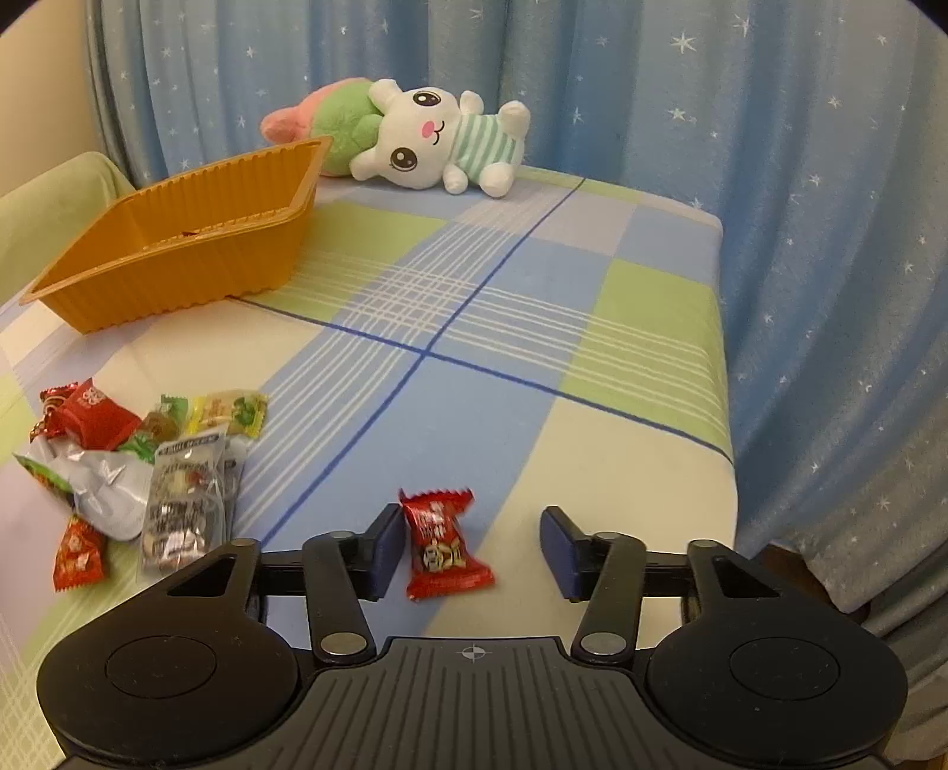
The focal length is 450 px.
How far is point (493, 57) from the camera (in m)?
0.47
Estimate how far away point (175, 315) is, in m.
0.28
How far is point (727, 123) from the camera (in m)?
0.39
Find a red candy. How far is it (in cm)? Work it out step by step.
Position in the image: (442, 548)
Edge pixels: (443, 490), (451, 594)
Apparent span = √((451 - 443)² + (594 - 490)²) = 104 px
Actual span ≈ 3.8 cm
Distance from the camera = focal length × actual span / apparent span = 450 × 3.8 / 104 = 16.4 cm
